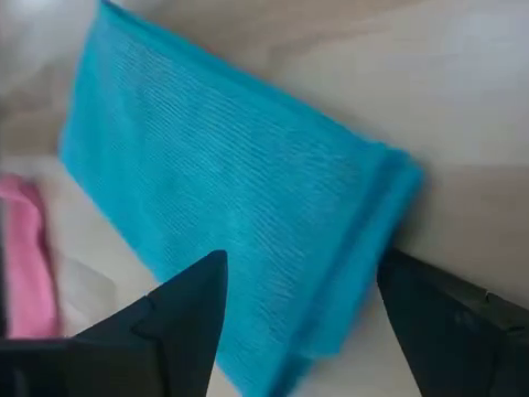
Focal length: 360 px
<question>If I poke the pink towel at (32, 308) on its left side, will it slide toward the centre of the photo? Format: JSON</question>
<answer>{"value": "yes"}</answer>
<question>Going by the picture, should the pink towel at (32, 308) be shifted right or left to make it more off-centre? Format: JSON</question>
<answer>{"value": "left"}</answer>
